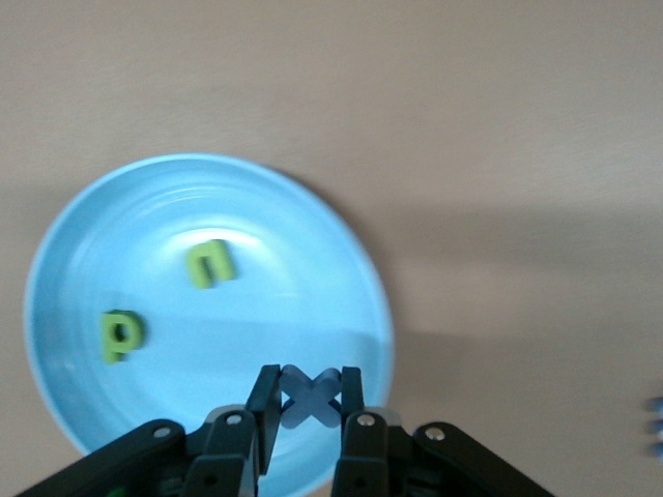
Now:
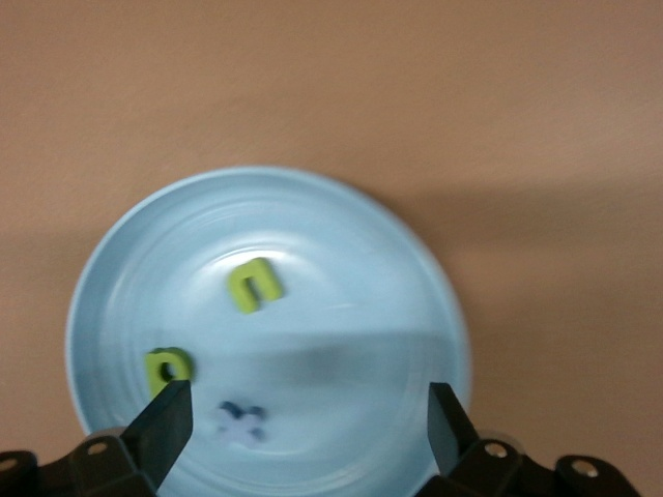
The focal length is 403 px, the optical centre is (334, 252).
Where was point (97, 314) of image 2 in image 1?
[61, 269]
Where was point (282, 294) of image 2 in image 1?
[234, 276]
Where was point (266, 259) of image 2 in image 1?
[225, 242]
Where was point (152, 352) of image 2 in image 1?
[109, 312]
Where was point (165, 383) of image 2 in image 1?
[117, 343]
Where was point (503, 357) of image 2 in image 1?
[427, 362]
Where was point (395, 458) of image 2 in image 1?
[315, 438]
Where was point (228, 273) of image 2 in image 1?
[187, 250]
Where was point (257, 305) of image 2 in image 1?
[210, 283]
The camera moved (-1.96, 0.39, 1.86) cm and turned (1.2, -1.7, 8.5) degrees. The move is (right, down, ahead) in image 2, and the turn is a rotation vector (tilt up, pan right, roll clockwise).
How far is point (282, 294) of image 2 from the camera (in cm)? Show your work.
In image 1: (234, 276)
Lens distortion: small
Without the rotation = (234, 276) rotated by (-1.2, 1.7, -8.5) degrees = (252, 298)
Shift in x = 252 - 282 = -30 px
Pixels from centre = 252 - 334 = -82 px
Depth = (focal length * move right - pixels from centre * move ahead) / shift = (403 * (-1.96) - (-82) * 1.86) / (-30) = (-789.88 - (-152.52)) / (-30) = -637.36 / (-30) = 21.2 cm
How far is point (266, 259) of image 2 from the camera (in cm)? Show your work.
In image 1: (225, 242)
Lens distortion: small
Without the rotation = (225, 242) rotated by (-1.2, 1.7, -8.5) degrees = (238, 266)
Shift in x = 238 - 266 = -28 px
Pixels from centre = 238 - 334 = -96 px
Depth = (focal length * move right - pixels from centre * move ahead) / shift = (403 * (-1.96) - (-96) * 1.86) / (-28) = (-789.88 - (-178.56)) / (-28) = -611.32 / (-28) = 21.8 cm
